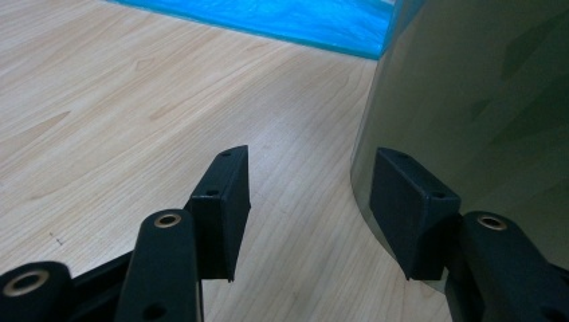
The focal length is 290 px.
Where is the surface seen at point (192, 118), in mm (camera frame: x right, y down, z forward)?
(-73, -34, 230)

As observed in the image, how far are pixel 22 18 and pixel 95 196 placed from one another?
235 mm

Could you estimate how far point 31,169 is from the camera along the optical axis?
195 mm

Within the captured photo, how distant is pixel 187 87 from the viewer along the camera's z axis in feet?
0.815

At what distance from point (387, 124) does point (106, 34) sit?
28.3 cm

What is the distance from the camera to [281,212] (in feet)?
0.626

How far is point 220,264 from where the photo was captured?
0.080m

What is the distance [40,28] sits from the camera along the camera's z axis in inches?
10.99

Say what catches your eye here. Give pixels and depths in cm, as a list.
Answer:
- bag (282,18): 31.5 cm

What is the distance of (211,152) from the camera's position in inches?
8.39

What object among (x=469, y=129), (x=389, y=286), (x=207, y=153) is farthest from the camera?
(x=207, y=153)

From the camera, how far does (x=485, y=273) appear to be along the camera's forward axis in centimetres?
5.7

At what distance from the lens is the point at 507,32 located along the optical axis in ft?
0.293

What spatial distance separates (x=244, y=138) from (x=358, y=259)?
0.384 feet

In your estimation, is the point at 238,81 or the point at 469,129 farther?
the point at 238,81

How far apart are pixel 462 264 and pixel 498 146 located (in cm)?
6.3

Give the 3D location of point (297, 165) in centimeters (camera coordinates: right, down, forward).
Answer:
(0.9, 0.3, 21.2)

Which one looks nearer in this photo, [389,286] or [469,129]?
[469,129]
